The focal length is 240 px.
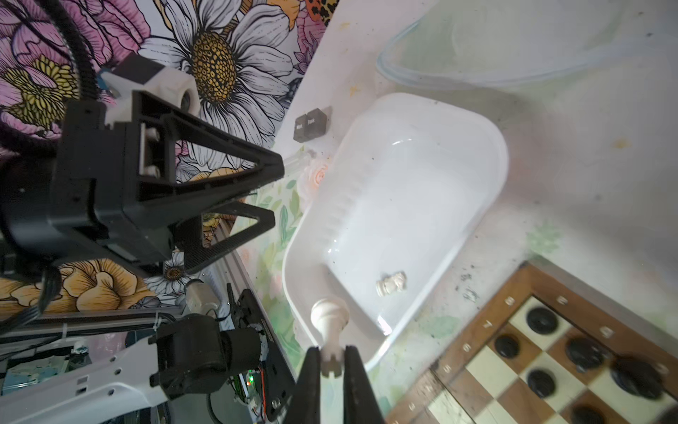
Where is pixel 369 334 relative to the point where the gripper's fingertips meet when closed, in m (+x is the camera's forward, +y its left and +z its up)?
(0.178, -0.044, -0.068)

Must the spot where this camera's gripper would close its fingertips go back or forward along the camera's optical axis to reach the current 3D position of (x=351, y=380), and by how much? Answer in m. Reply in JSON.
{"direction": "back", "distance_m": 0.020}

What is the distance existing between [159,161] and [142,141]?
12 millimetres

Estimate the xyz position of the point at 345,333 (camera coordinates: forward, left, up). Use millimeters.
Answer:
(273, -15, -118)

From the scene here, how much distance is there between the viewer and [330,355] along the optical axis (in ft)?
0.288

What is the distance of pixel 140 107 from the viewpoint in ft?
0.392

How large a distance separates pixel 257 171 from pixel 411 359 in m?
0.227

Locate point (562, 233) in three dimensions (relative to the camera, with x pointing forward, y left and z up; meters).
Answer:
(0.187, -0.182, -0.007)

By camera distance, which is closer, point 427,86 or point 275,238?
point 427,86

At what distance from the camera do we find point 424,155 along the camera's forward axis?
26.9 centimetres

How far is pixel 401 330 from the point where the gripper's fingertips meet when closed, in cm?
11.5

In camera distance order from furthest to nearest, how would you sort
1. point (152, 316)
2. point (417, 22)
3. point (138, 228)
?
point (152, 316) → point (417, 22) → point (138, 228)

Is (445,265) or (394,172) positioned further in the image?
(394,172)

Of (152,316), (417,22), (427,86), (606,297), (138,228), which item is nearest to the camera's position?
(138,228)

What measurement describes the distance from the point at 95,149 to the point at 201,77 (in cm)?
40.6

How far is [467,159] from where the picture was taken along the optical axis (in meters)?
0.237

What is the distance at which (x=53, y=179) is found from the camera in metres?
0.099

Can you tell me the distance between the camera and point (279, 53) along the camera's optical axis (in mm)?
479

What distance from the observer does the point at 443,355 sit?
212 millimetres

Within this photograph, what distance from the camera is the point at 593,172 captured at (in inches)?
7.18

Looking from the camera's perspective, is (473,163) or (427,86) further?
(427,86)

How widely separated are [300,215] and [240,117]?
26.0 cm

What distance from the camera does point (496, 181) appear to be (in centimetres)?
16.5

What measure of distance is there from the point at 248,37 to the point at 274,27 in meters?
0.055

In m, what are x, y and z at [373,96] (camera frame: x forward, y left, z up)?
(0.339, -0.059, 0.171)

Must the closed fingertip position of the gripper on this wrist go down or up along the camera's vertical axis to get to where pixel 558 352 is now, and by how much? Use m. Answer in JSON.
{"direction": "down", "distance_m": 0.034}

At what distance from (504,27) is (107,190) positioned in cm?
35.3
